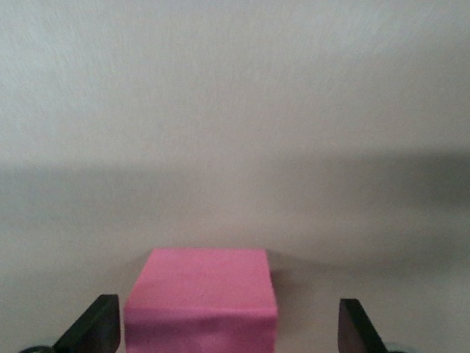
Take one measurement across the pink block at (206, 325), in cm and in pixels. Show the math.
Physical size ≈ 5.7 cm
Endpoints: (124, 325), (276, 325)
Apparent size = 276 - 124 = 152 px
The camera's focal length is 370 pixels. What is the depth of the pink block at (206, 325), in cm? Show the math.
Depth = focal length · physical size / apparent size = 370 · 5.7 / 152 = 13.9 cm
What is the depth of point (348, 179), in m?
0.192
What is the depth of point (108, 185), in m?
0.188
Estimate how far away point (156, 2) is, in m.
0.174
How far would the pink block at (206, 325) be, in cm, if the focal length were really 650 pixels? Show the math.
Depth = focal length · physical size / apparent size = 650 · 5.7 / 152 = 24.4 cm
